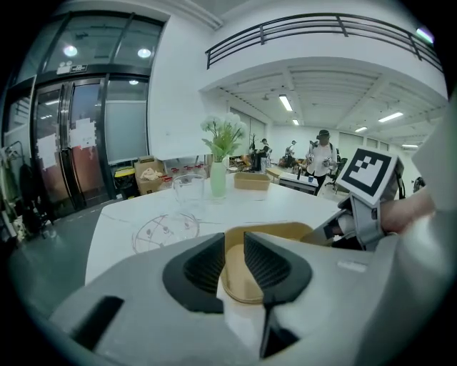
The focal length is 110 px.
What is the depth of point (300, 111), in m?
3.405
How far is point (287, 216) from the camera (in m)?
0.286
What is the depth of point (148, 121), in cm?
170.6
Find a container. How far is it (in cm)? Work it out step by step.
Pixel: (245, 181)
Opposite edges: (234, 180), (269, 182)
Span in the image = √((269 − 234)² + (182 − 180)²) = 35 px
Real span ≈ 14.8 cm
Distance from the camera = focal length × real span ÷ span in the image = 110 × 14.8 ÷ 35 = 46.5 cm
